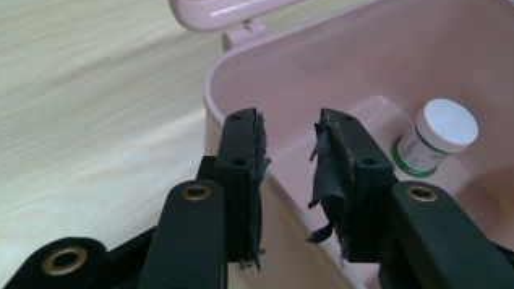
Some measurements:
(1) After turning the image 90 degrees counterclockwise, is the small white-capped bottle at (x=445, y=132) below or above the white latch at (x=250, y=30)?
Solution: above
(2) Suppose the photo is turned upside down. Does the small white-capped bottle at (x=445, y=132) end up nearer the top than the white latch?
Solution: yes
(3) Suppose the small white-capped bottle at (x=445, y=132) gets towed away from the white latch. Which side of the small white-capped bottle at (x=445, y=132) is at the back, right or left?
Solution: left
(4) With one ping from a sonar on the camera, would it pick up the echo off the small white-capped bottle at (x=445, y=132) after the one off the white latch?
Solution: yes
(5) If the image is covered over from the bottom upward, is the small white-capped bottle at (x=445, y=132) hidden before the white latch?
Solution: yes
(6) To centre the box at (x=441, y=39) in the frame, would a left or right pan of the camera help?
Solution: right
